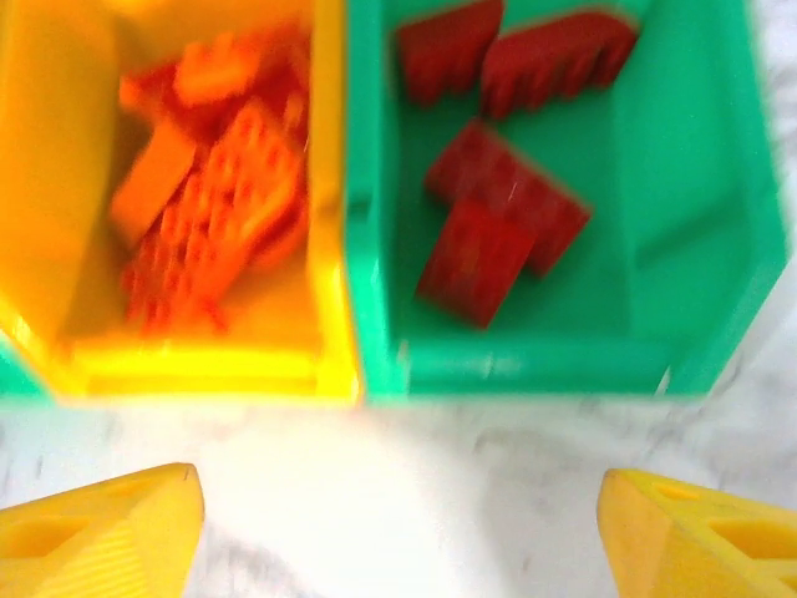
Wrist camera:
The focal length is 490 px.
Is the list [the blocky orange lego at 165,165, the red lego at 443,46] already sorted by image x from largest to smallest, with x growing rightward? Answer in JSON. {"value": "no"}
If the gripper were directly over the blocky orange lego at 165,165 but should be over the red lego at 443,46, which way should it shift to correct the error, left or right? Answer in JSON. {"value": "right"}
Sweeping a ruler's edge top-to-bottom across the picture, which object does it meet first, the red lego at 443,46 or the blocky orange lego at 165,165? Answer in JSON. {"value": "the red lego"}
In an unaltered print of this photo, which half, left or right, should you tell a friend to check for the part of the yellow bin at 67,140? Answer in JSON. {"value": "left"}
